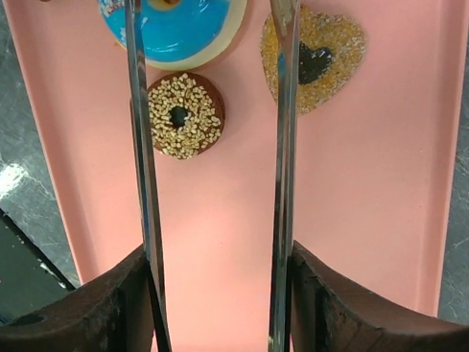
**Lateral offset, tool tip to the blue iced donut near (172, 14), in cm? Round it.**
2 cm left

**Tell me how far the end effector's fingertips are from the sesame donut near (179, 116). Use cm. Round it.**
8 cm

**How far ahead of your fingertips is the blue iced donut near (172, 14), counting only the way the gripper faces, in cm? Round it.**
9 cm

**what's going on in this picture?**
a two-fingered gripper is over a pink surface with a few treats on it, some of them donut-shaped.

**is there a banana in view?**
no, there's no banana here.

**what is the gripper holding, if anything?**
nothing that i can see

